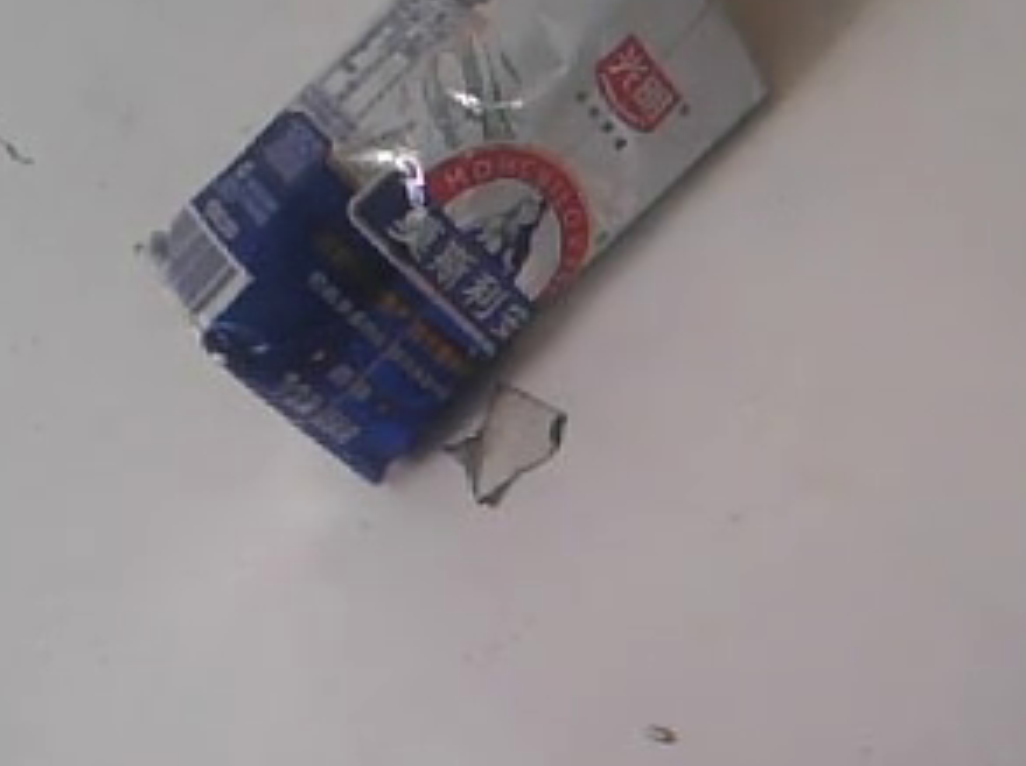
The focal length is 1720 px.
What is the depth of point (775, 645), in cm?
24.0
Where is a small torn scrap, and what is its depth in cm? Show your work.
Pixel: (523, 435)
Edge pixels: (468, 482), (547, 402)
Span in pixels = √((547 - 468)² + (482 - 402)²) = 112 px
Physical span ≈ 1.9 cm
Depth = focal length · physical span / span in pixels = 1720 · 1.9 / 112 = 29.2 cm
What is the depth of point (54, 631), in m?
0.33
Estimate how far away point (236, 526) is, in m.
0.31
